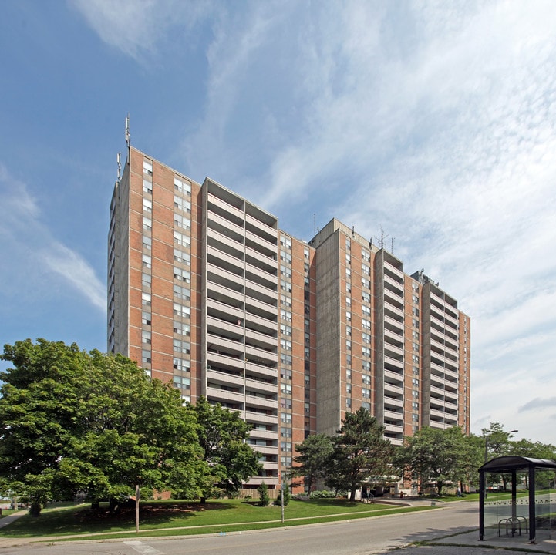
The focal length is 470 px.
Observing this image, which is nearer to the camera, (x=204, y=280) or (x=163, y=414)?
(x=163, y=414)

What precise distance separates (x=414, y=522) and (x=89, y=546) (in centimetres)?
2005

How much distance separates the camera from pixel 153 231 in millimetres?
59281

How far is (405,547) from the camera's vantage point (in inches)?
752

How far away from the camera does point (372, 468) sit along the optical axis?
47.9 meters

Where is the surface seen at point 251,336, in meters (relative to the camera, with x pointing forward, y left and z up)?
(66.94, 3.85, -8.41)

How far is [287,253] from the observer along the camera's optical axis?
259 ft

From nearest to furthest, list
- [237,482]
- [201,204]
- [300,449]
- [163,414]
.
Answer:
1. [163,414]
2. [237,482]
3. [300,449]
4. [201,204]

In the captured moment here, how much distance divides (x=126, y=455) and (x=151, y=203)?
125ft

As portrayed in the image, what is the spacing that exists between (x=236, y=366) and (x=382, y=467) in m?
23.7

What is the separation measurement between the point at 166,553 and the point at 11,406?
14.4 metres

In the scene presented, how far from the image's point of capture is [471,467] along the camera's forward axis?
216 feet

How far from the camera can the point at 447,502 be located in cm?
5216

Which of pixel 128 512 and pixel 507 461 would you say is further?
pixel 128 512

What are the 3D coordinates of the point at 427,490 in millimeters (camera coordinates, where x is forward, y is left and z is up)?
(71875, -22913, -32656)

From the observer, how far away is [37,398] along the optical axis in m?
28.7

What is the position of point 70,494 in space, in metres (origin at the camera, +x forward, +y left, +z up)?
(28.38, 12.54, -13.13)

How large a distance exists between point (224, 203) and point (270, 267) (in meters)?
12.6

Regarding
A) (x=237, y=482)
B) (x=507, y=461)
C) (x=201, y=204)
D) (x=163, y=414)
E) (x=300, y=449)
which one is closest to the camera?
(x=507, y=461)

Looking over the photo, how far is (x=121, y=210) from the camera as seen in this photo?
62.8 m

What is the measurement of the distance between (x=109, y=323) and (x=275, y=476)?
105 ft

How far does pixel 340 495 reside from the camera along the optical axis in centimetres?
6056
